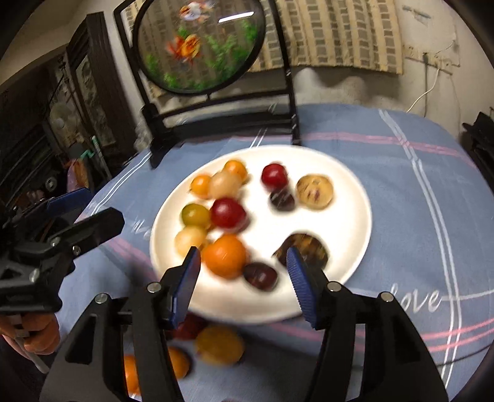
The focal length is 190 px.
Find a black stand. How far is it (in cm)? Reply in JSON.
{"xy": [165, 137], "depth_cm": 44.5}
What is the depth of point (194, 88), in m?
0.341
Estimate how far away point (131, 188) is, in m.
0.374
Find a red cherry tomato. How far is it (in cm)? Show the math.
Pixel: (275, 176)
Edge pixels: (262, 181), (286, 171)
Size in the image = √((286 − 262)² + (181 − 171)²) = 26 px
True size ≈ 3.4 cm
Depth = focal length × true size / size in the image = 190 × 3.4 / 26 = 24.8 cm
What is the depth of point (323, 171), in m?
0.235
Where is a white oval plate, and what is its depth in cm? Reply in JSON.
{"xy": [343, 225], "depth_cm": 18.1}
